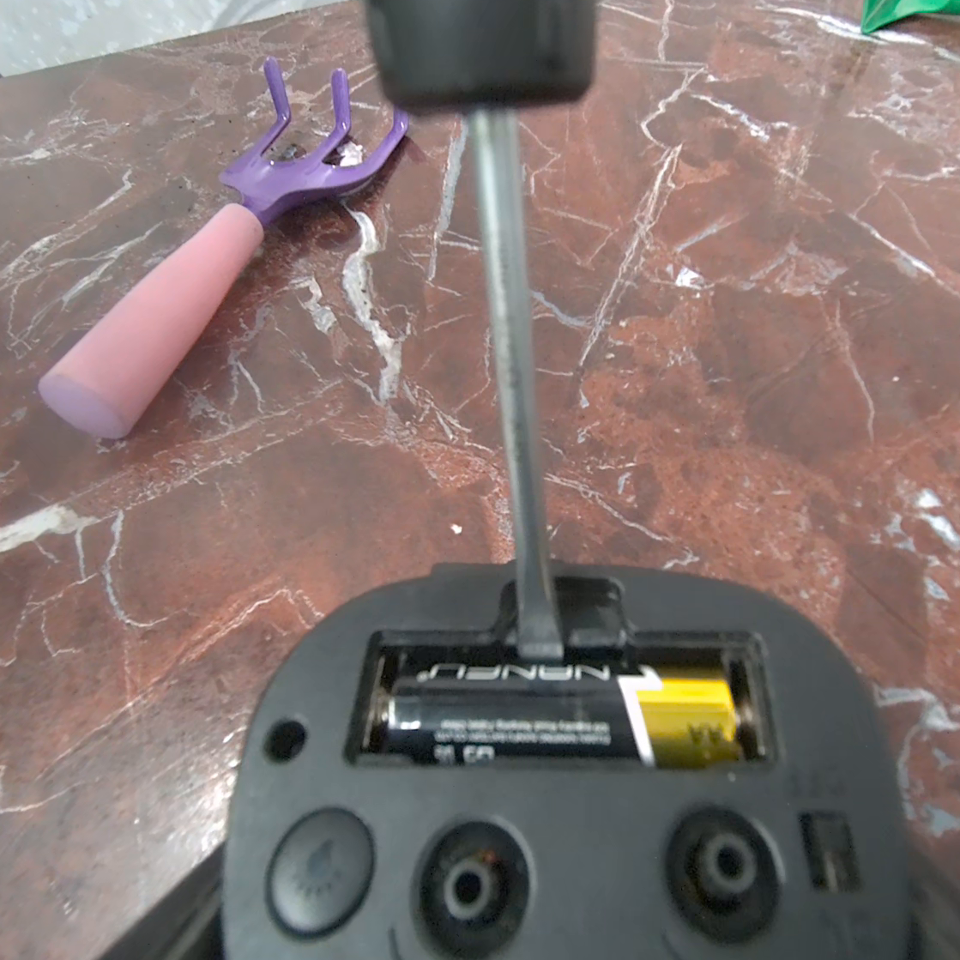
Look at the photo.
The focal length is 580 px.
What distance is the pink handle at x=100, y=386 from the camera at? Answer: I'd estimate 0.179 metres.
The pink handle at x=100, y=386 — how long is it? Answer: 0.103 metres end to end.
